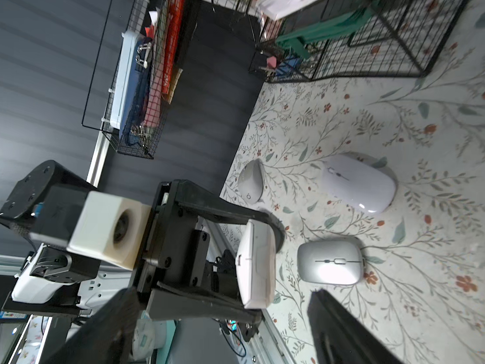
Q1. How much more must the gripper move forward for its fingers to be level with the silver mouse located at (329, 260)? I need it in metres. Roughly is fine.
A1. 0.17 metres

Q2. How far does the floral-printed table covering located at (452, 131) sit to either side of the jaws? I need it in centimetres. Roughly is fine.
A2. Right: 25 centimetres

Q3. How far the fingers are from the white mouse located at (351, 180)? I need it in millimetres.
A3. 285 millimetres

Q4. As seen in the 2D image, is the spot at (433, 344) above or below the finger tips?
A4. Below

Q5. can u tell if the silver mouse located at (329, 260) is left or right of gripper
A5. Right

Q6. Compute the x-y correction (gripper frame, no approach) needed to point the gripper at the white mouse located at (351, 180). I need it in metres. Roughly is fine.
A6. Right: 0.18 metres; down: 0.06 metres

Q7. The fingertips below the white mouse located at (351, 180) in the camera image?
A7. Yes

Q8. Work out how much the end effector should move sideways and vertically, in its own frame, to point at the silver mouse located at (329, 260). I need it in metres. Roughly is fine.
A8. Right: 0.15 metres; down: 0.15 metres

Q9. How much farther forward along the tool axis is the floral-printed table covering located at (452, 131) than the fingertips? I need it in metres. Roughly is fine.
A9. 0.18 metres

